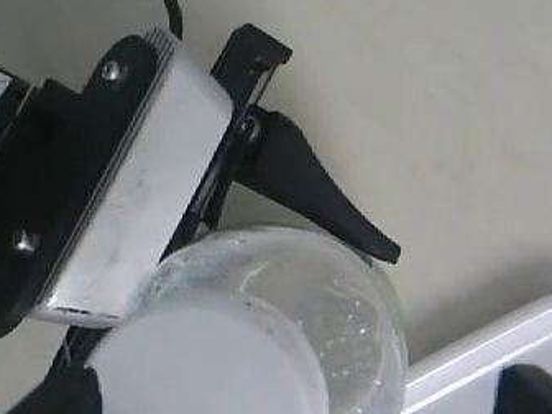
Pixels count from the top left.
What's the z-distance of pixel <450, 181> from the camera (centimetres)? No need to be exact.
About 35 cm.
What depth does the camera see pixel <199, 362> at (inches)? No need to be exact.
About 5 in.
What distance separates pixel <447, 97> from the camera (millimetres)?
About 354 mm.
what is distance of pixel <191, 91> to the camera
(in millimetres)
About 190 mm.
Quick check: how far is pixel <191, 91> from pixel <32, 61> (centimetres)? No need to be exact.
About 21 cm.
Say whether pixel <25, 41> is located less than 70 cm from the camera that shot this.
Yes.
